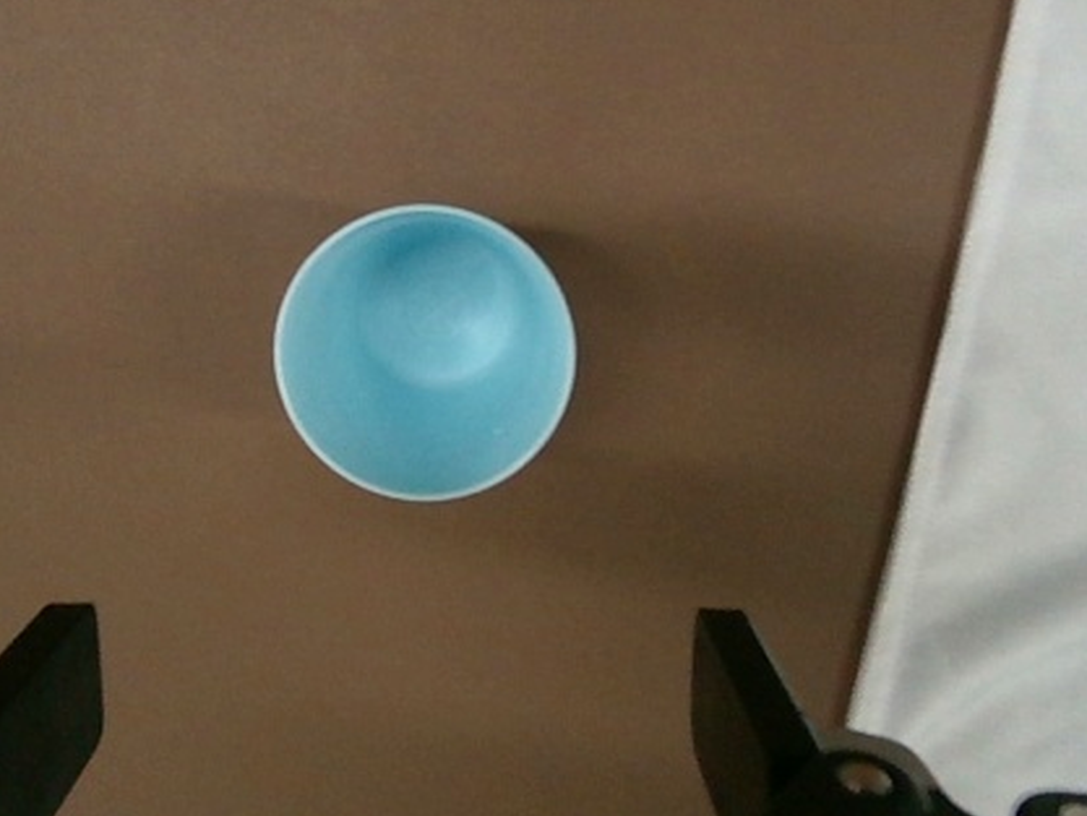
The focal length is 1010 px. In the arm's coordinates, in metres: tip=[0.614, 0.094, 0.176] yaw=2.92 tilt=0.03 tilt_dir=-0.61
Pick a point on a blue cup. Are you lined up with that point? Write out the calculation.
Blue cup: pixel (426, 327)
Going straight down, the gripper lands at: (432, 488)
Error right in the image: about -0.006 m
Error up in the image: about 0.035 m
Image right, in the arm's axes = (cos(yaw), sin(yaw)) = (cos(2.92), sin(2.92)) = (-0.976, 0.220)
Image up, in the arm's axes = (-sin(yaw), cos(yaw)) = (-0.220, -0.976)
Move = error right * image right + error up * image up = -0.006 * (-0.976, 0.220) + 0.035 * (-0.220, -0.976) = (-0.002, -0.035) m
Goal = tip + move = (0.614, 0.094) + (-0.002, -0.035) = (0.612, 0.059) m
Distance to move = sqrt((-0.002)^2 + (-0.035)^2) = 0.035 m
Lined up (within 0.02 m)? 0.035 >= 0.02, so no
